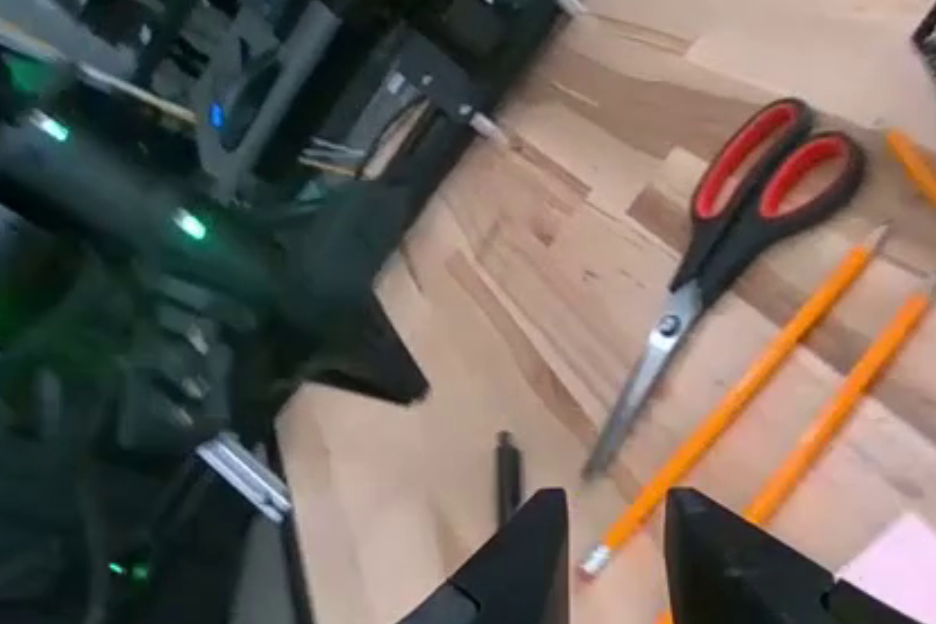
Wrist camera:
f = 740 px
If one arm comes in from the left edge of the photo and another from the right, which arm is farther from the red-handled scissors, left or right?
Left
Which half of the frame is the better place to drop a tool that must not touch the red-handled scissors, right or left?
Left
